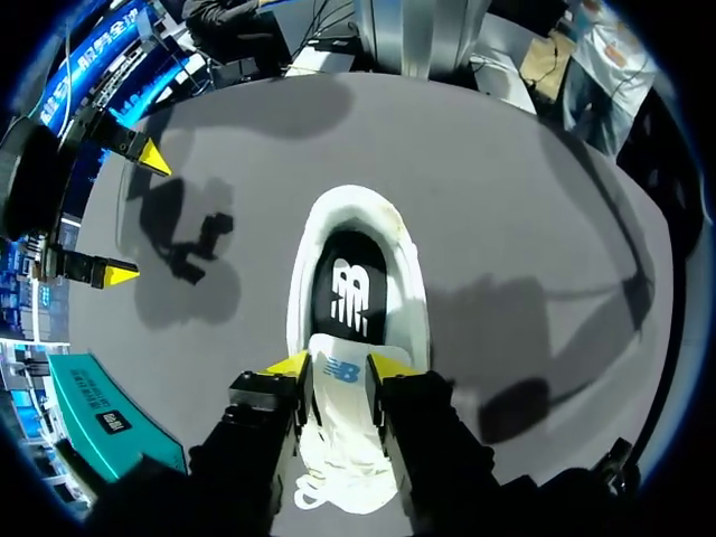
Q: What is the distance between the camera and the spot at pixel x=433, y=107, in centimeters? No need to be exact. Number only.
A: 24
Q: Let me know the depth of the shoe tongue at x=337, y=406. (in centimeters) No need to be exact. Number only.
A: 12
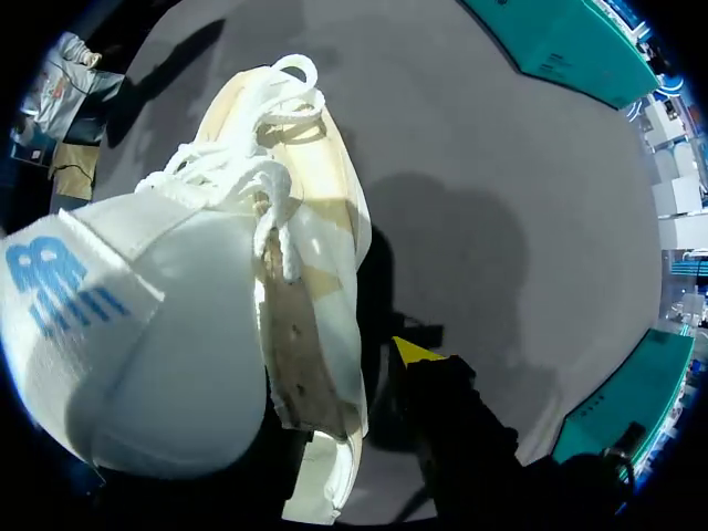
Q: What is the distance between the camera and the spot at pixel x=362, y=139, in centimeters? No need to be exact. Number only.
A: 16
Q: Let me know the depth of the spot at pixel x=457, y=260. (in centimeters) No need to be exact. Number only.
A: 16
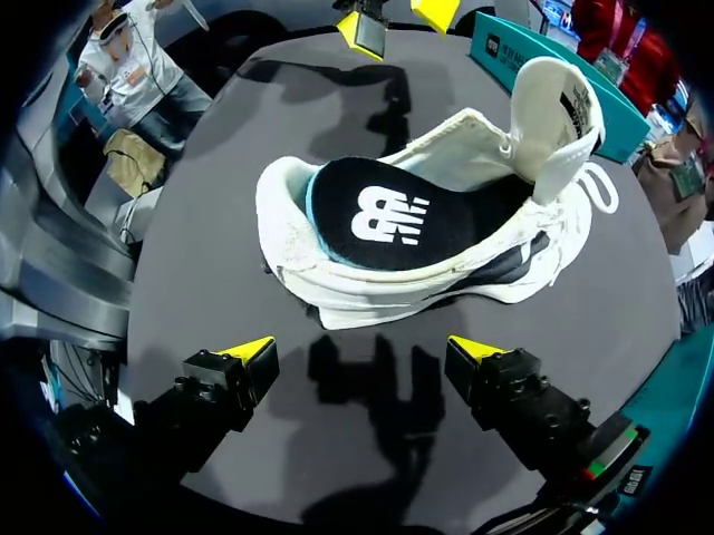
Q: What is the distance between the camera and the shoe at x=413, y=244, in centimeters? No need to be exact. Number only.
A: 12
Q: Let me know the depth of the spot at pixel x=241, y=174. (in centimeters) No need to be exact. Number only.
A: 25
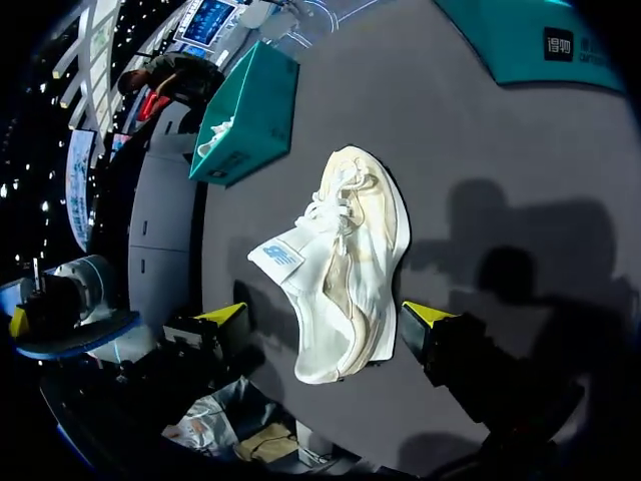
Q: What is the distance between the camera and the spot at pixel x=242, y=249, in centimeters? No need to be exact. Number only.
A: 54
Q: Let me know the depth of the spot at pixel x=271, y=299. (in centimeters) No need to be exact. Number only.
A: 43
